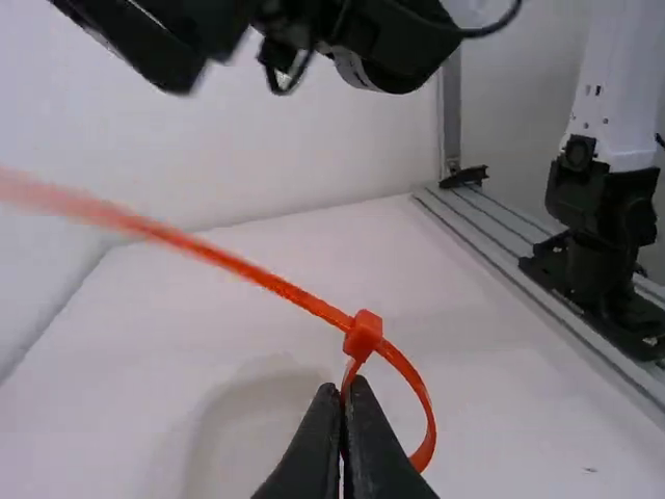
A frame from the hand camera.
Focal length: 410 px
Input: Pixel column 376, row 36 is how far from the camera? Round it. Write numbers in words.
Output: Twenty-three centimetres.
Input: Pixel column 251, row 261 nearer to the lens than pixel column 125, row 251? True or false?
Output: True.
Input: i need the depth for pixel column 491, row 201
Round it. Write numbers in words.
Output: Seventy-six centimetres.
